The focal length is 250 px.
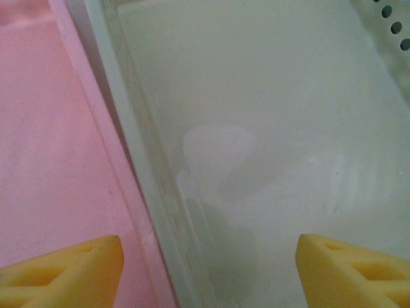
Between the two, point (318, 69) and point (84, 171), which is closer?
point (84, 171)

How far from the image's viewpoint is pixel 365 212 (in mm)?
171

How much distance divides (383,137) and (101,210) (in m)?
0.203

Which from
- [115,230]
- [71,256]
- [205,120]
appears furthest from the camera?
[205,120]

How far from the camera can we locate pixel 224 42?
0.188 metres

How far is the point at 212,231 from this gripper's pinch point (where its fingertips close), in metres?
0.066

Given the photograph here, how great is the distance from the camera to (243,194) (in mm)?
165

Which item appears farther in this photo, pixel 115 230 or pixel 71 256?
pixel 115 230

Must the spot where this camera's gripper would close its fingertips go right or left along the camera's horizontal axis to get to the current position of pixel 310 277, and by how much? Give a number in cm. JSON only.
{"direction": "right", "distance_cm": 3.3}

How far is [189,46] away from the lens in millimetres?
184

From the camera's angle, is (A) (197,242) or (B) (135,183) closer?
(B) (135,183)

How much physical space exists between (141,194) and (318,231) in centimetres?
13.1

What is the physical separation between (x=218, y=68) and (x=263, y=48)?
0.039 meters

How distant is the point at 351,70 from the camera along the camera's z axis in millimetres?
195

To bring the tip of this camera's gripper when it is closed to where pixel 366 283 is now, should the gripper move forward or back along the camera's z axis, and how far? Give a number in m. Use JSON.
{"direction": "back", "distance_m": 0.033}

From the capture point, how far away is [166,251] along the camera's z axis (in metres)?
0.079

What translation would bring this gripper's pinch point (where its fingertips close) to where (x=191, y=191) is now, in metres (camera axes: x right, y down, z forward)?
(-0.011, -0.011, 0.068)

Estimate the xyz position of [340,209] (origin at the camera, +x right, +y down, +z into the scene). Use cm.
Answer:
(9.2, 3.8, 17.0)

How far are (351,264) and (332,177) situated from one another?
0.115m

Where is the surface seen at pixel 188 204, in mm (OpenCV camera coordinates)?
(-11, 32, 160)

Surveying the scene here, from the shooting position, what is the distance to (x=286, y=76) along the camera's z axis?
188 millimetres

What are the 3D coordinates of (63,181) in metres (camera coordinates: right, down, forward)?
(-0.088, 0.017, 0.156)

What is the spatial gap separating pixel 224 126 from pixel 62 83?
0.114 m

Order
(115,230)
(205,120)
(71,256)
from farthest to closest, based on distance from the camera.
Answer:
(205,120)
(115,230)
(71,256)

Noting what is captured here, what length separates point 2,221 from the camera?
147mm

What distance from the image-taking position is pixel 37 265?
7.1cm

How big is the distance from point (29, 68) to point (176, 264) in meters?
0.170
